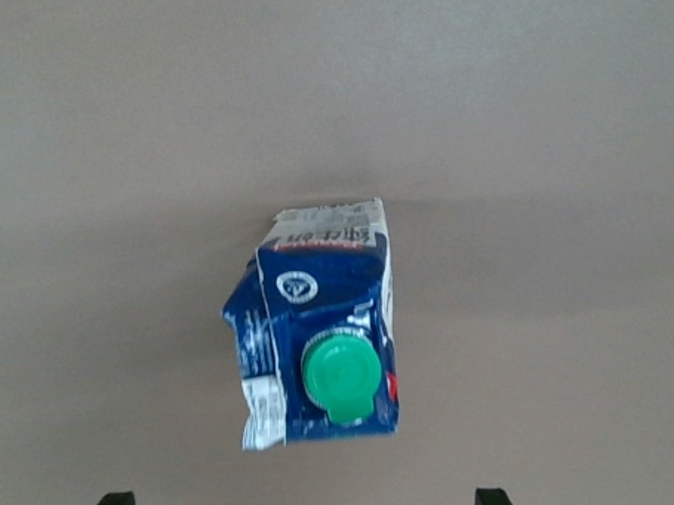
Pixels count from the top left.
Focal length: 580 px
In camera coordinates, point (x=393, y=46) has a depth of 15 in.
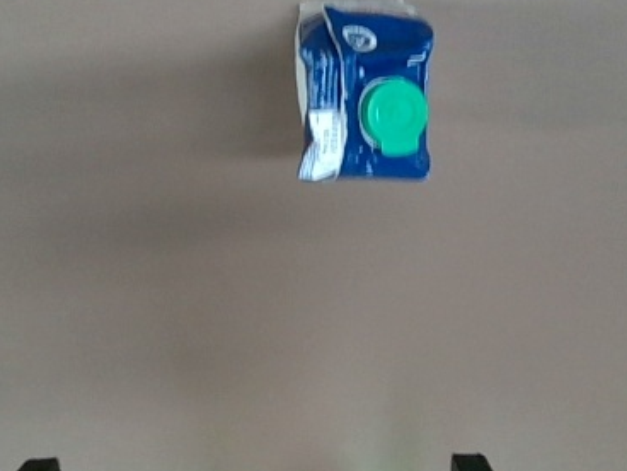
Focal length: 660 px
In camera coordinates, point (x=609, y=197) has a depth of 21 in.
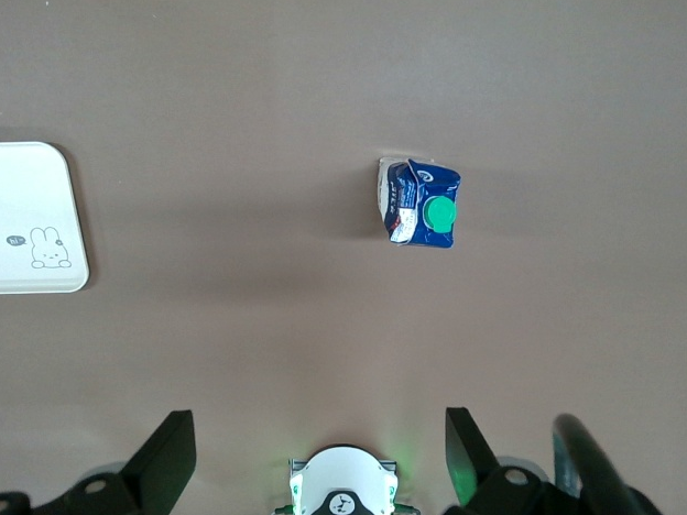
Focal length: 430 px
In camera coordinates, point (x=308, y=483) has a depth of 27 in.
